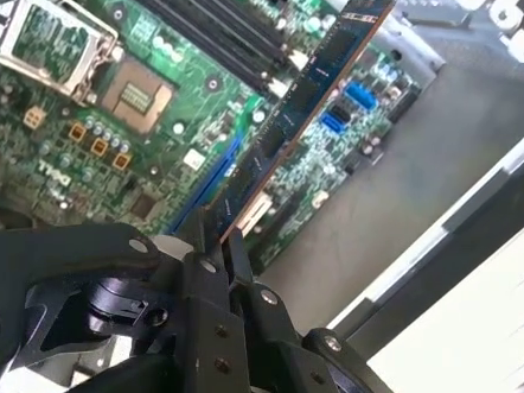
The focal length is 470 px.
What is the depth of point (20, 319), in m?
0.075
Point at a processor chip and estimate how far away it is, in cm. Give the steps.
Location: (139, 95)
Edges: (113, 80), (161, 112)
Size in the image = √((161 − 113)² + (112 − 80)²) = 58 px
True size ≈ 3.9 cm
Depth = focal length × true size ÷ size in the image = 470 × 3.9 ÷ 58 = 31.6 cm
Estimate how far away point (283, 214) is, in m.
0.354
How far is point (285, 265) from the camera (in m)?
0.364
